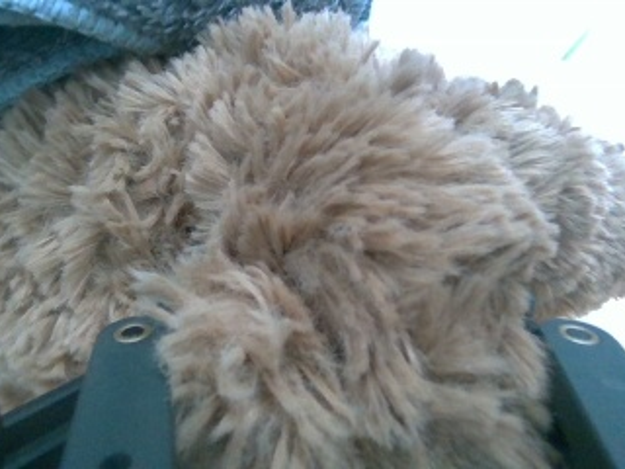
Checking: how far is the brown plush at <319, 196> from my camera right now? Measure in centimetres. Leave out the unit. 7.8
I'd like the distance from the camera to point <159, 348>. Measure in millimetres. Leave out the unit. 69
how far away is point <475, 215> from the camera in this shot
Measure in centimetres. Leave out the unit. 7.4
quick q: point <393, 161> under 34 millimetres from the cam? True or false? false
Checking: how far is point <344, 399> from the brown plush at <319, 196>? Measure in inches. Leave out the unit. 1.4
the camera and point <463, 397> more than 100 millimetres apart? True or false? false
